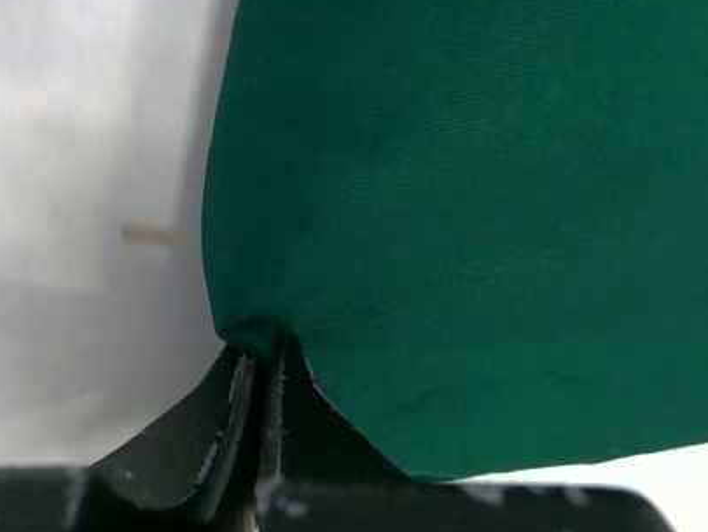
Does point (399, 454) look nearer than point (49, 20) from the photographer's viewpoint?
No

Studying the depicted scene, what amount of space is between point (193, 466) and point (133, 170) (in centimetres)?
6.7

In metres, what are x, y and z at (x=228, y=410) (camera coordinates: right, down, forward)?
(-0.018, 0.021, 0.097)

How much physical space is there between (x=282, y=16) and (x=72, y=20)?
37mm

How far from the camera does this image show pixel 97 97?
116 millimetres

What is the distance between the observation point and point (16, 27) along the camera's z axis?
107 mm

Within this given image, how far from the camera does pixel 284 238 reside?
0.465 ft

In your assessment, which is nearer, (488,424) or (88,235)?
(88,235)

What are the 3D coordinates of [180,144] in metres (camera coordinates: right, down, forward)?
(-0.033, -0.023, 0.127)

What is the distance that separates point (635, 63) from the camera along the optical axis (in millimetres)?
158

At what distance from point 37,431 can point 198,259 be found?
0.05 meters

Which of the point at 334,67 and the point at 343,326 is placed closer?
the point at 334,67

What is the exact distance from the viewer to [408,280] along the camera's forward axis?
0.16 metres

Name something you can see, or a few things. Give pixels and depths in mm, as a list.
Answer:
- drape (527, 137): 157 mm

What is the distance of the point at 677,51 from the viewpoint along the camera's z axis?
0.16 meters

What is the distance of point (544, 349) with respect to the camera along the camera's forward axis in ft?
0.64

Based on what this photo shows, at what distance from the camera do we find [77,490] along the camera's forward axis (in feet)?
0.10

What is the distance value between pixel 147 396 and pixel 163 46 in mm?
72
